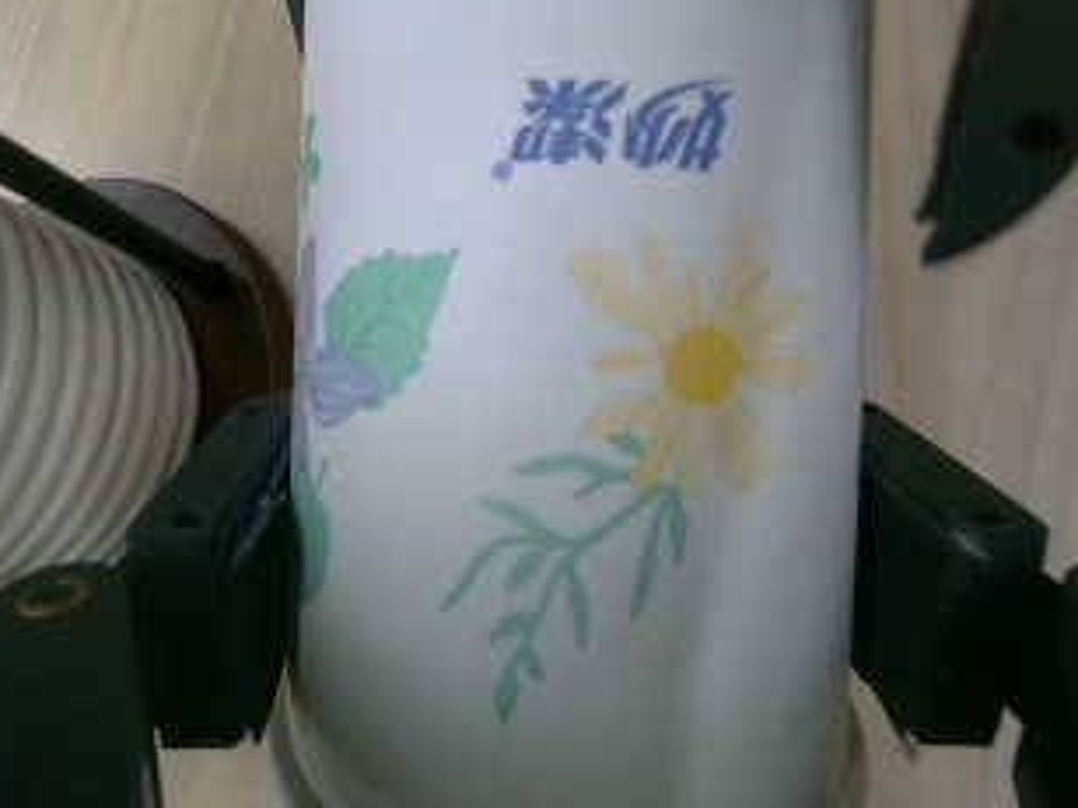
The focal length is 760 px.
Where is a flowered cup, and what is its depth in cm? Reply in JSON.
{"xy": [582, 295], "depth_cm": 4.9}
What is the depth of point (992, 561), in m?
0.057
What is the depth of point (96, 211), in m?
0.119
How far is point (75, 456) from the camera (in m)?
0.121
